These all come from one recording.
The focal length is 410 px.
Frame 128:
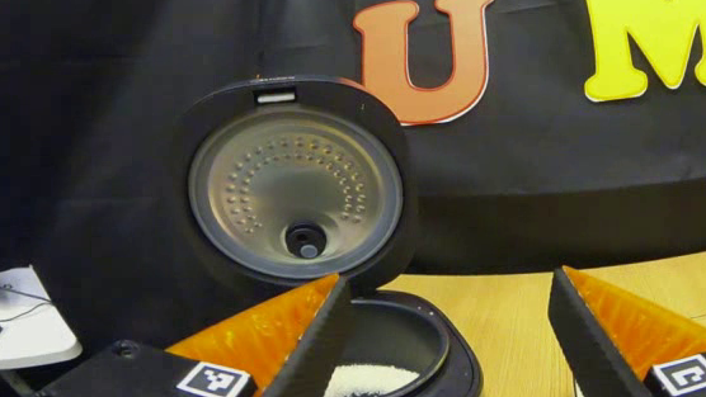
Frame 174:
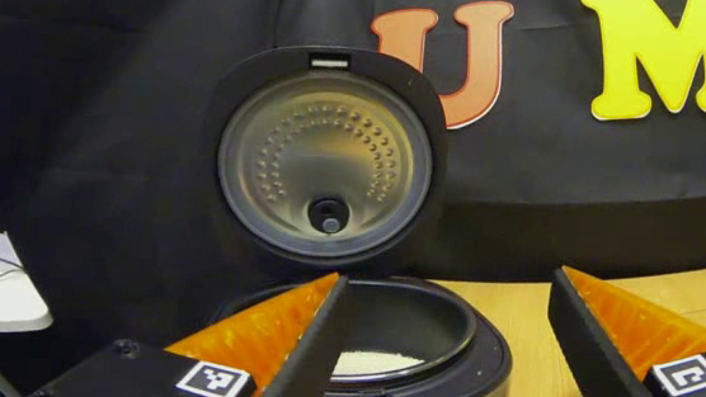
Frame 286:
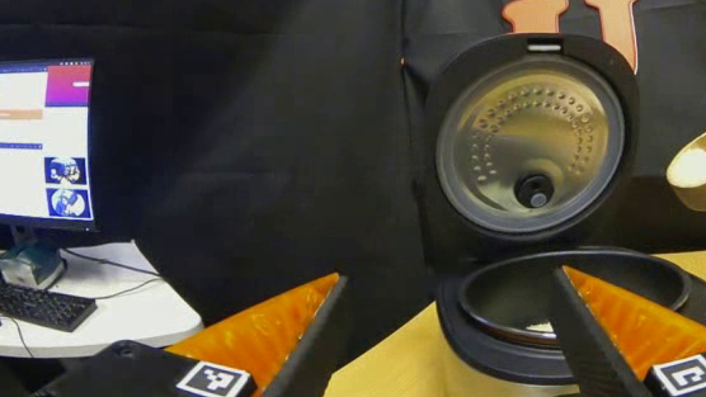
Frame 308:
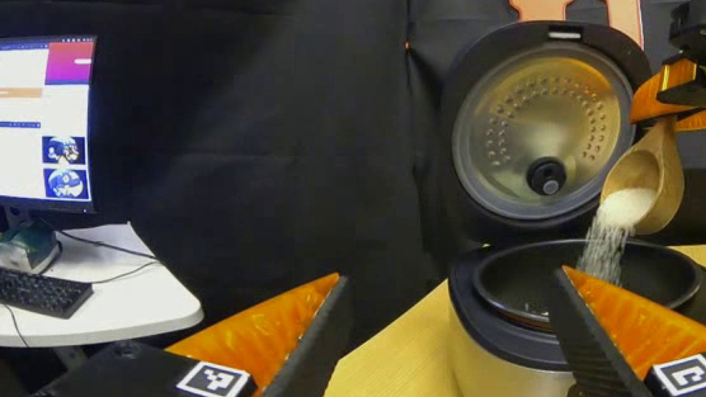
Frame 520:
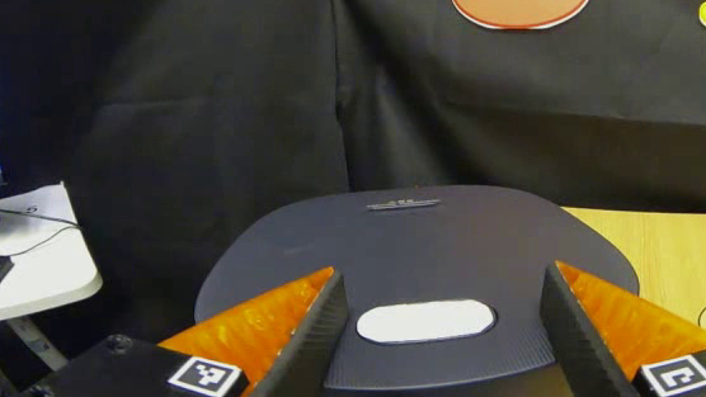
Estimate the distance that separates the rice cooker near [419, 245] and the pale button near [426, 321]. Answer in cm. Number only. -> 7.0
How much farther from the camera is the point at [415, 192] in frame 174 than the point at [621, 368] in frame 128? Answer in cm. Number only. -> 31.1
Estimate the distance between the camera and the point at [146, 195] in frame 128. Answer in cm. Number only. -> 85.6
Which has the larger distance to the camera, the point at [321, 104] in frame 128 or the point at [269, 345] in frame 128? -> point at [321, 104] in frame 128
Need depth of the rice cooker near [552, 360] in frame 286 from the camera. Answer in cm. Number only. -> 22.2
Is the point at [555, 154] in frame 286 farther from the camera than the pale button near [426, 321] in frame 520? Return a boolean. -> True
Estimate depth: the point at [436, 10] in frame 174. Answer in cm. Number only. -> 74.7
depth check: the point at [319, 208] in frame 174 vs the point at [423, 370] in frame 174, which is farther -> point at [319, 208] in frame 174
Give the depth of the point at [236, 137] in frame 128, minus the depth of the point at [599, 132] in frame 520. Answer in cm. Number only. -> -20.4
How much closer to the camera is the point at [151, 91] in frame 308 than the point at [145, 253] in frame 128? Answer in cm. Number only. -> 11.6
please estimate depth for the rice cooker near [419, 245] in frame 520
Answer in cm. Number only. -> 22.1
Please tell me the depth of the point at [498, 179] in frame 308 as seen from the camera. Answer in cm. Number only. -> 37.6
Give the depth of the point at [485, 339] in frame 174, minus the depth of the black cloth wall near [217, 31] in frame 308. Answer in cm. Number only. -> -50.2
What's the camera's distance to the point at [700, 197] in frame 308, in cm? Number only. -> 54.4
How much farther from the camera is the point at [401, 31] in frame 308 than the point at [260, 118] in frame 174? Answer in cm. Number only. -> 59.2
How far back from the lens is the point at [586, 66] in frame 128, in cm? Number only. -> 54.0
